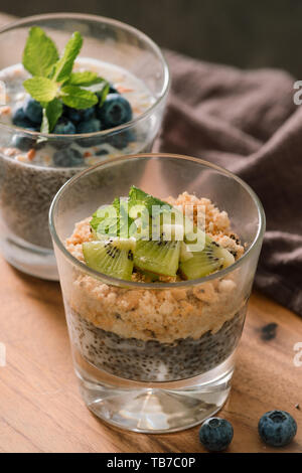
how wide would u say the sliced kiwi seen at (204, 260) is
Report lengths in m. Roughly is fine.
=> 0.02 meters.
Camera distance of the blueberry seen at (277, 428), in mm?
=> 456 millimeters.
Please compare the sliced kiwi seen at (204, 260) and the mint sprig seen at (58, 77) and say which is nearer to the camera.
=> The sliced kiwi.
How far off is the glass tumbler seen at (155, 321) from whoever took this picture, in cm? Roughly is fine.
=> 42 centimeters.
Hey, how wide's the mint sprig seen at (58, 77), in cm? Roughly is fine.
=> 4 centimeters.
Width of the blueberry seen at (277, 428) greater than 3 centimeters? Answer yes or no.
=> No.
